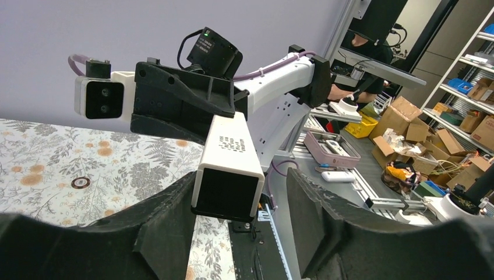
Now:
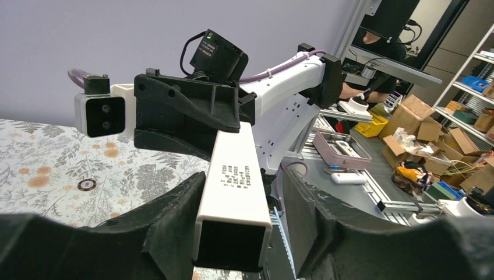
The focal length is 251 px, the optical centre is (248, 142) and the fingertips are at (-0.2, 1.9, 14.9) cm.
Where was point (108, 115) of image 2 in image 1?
[107, 99]
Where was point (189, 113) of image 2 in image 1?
[186, 99]
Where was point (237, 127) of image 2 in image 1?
[232, 112]
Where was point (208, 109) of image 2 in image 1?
[205, 97]
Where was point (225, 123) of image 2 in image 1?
[221, 108]
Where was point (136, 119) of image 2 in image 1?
[134, 104]
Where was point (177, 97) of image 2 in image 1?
[177, 84]
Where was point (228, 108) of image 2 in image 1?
[224, 99]
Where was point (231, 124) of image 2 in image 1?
[226, 109]
